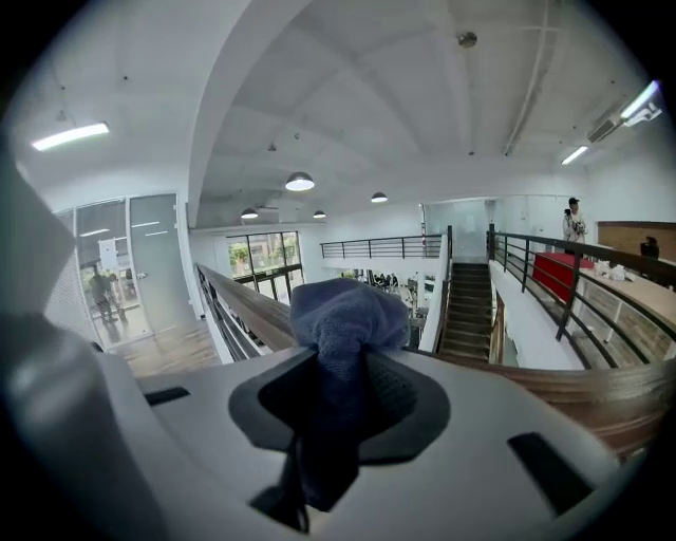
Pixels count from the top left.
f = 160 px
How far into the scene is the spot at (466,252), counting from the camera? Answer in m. approximately 5.606 m
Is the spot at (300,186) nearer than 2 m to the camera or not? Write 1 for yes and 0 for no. 0
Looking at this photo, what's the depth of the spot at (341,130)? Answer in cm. approximately 300.5 cm
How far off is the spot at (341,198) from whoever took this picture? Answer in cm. approximately 710.4 cm
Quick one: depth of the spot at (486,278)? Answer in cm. approximately 382.8 cm
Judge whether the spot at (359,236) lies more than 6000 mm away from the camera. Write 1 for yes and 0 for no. 1
